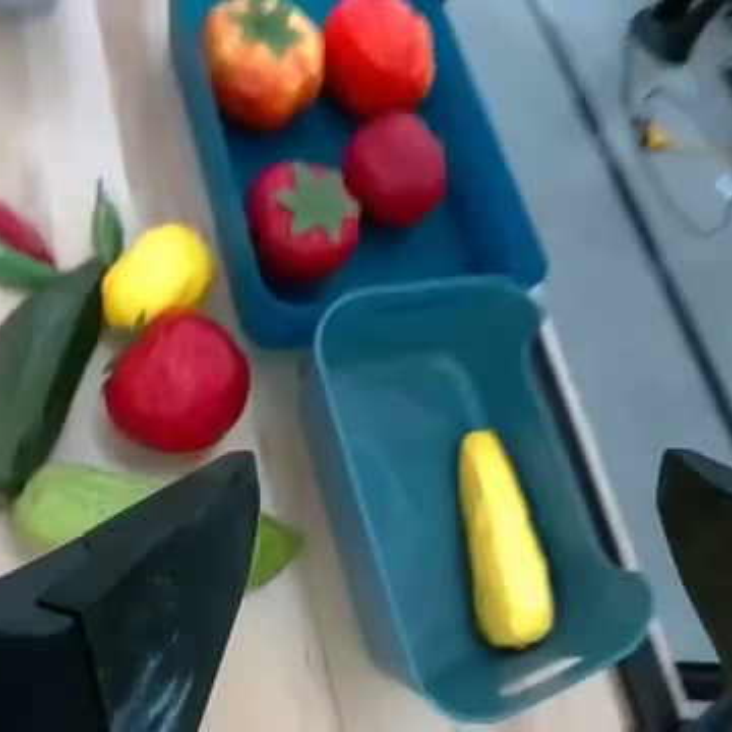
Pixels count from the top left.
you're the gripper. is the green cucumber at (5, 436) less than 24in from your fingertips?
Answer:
yes
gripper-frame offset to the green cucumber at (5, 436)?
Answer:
7.2in to the left, 2.7in down, 6.3in forward
